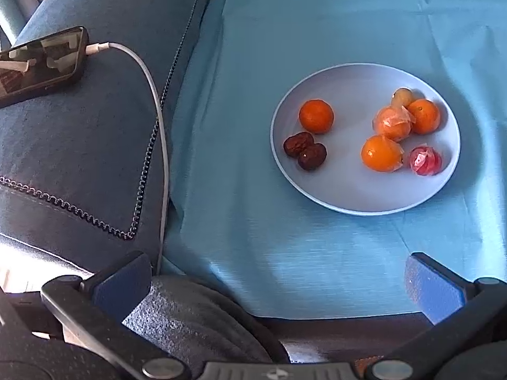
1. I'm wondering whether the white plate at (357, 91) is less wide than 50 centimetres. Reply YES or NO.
YES
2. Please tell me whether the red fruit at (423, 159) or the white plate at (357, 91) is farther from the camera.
the white plate
